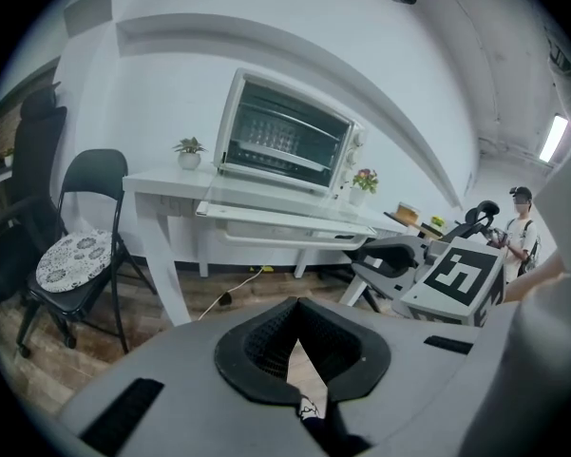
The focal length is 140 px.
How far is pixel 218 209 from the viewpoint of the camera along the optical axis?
0.17 m

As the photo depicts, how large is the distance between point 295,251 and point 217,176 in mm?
895

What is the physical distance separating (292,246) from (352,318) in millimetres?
164

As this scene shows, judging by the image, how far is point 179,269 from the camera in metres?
0.89

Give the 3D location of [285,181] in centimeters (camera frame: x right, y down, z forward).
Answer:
(-0.1, -13.4, 40.1)

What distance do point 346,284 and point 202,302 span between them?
1.19m

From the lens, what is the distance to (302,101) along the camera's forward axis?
30.4 centimetres

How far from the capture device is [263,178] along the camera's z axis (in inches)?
15.51

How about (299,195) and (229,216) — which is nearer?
(229,216)

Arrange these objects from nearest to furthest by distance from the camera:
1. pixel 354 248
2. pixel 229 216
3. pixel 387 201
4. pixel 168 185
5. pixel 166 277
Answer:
pixel 229 216 < pixel 168 185 < pixel 354 248 < pixel 166 277 < pixel 387 201

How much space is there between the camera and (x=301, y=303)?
0.314 ft

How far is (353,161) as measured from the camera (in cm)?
40.2

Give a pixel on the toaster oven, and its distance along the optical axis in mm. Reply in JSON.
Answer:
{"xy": [288, 138], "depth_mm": 369}

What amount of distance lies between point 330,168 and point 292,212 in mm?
257

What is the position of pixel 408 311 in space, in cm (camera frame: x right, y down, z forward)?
(11.9, 8.2, 10.1)

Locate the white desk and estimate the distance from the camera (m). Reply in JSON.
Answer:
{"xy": [166, 182], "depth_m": 0.195}

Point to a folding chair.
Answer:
[94, 171]

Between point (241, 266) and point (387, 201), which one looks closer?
point (241, 266)

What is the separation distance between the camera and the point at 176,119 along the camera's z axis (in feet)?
1.71

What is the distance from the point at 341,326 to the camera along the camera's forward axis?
63 millimetres

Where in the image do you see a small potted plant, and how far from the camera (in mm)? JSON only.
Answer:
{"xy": [189, 152], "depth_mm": 306}
